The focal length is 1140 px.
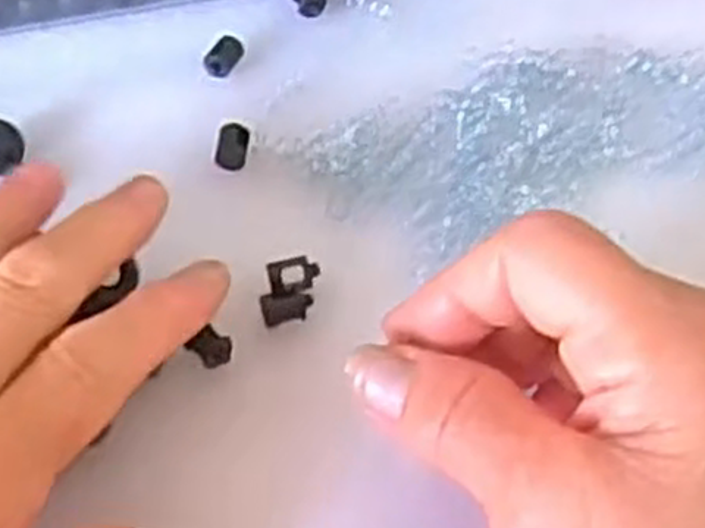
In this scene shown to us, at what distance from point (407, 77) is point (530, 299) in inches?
5.97

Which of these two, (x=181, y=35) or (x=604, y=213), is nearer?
(x=604, y=213)

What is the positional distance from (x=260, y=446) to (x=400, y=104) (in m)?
0.121

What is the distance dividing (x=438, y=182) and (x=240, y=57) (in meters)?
0.087

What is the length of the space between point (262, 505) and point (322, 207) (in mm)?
94

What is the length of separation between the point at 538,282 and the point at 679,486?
0.050 metres

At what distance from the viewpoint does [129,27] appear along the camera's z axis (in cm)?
39.7

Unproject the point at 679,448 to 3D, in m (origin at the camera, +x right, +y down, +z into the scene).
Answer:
(0.058, 0.033, 0.207)

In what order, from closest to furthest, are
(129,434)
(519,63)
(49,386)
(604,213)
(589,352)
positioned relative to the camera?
(589,352)
(49,386)
(129,434)
(604,213)
(519,63)

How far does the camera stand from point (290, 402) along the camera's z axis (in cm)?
30.9

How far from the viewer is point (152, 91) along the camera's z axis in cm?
37.9

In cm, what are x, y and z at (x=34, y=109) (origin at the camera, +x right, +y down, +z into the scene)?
(-10.6, -5.2, 37.9)

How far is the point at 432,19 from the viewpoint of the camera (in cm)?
38.8

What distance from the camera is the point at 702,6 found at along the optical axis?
38.0 centimetres

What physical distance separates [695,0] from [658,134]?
63 millimetres

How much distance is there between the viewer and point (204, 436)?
30.3 cm

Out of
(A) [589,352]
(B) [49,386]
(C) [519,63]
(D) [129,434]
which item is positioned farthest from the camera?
(C) [519,63]

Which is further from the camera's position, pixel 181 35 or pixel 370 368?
pixel 181 35

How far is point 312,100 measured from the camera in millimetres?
368

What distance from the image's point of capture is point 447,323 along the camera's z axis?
0.259 meters

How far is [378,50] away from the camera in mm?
381

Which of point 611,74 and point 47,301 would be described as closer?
point 47,301

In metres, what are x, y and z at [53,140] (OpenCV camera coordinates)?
(-0.097, -0.040, 0.369)
